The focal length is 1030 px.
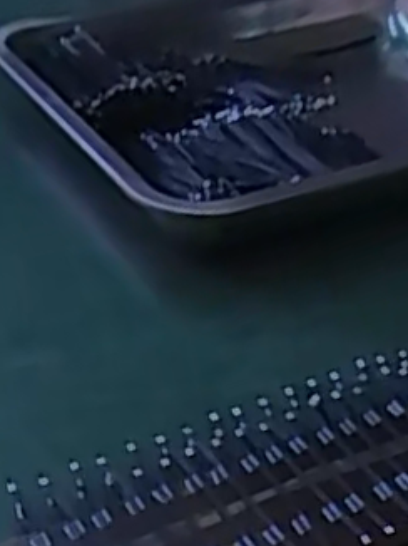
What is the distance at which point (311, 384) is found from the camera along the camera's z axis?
428 mm

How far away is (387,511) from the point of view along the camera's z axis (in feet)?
1.210

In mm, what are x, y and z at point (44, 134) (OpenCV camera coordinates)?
(-97, -82, 646)

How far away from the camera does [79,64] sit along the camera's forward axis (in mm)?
672

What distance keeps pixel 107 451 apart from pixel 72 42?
1.171ft

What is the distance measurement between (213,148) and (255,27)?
0.668ft

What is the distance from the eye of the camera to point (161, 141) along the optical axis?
59.4cm

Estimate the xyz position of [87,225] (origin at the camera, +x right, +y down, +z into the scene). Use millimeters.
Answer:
(-63, -25, 565)

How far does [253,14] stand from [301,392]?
40.6 cm

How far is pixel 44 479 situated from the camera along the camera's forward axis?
0.378 m

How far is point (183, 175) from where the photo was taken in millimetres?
563

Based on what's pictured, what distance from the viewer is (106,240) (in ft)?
1.805

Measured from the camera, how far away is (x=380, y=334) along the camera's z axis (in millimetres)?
456

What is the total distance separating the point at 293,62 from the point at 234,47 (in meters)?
0.046

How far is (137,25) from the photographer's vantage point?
0.718 meters

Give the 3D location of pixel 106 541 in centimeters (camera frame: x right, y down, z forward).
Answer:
(-3.4, 9.3, 35.3)

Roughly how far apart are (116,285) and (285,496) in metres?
0.177

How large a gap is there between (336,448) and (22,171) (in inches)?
11.90
